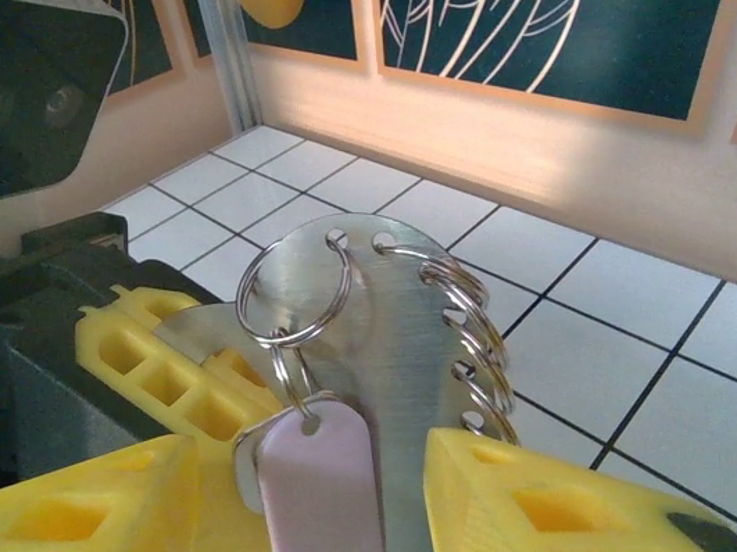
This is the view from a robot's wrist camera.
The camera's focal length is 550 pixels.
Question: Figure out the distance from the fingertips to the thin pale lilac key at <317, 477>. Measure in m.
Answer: 0.006 meters from the fingertips.

